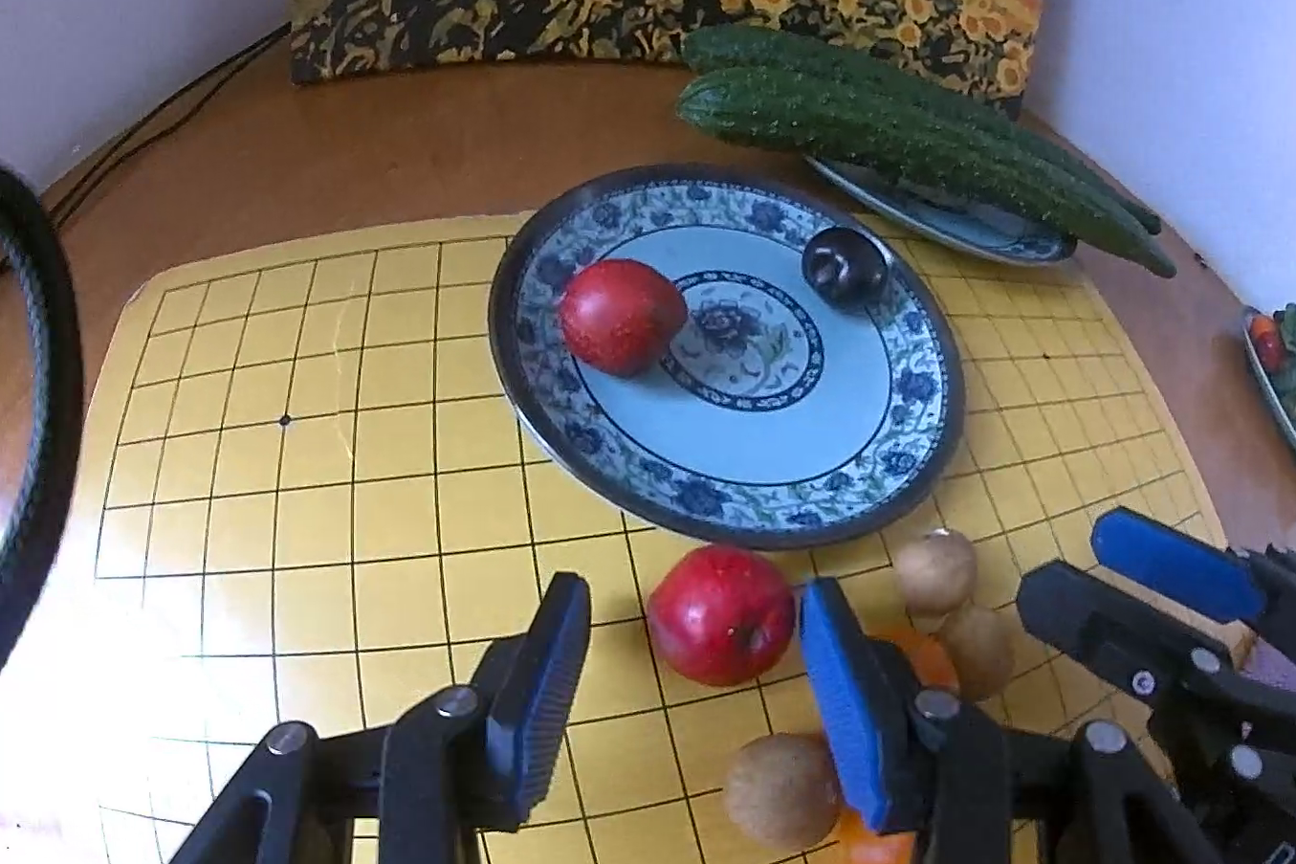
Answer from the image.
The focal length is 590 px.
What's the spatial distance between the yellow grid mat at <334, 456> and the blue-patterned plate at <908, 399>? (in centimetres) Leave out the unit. 17.2
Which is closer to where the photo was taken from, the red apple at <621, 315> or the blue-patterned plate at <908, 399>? red apple
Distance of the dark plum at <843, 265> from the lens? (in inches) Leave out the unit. 7.0
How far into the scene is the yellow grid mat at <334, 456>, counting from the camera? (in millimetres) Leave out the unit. 138
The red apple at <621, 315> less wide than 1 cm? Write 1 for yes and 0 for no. 0
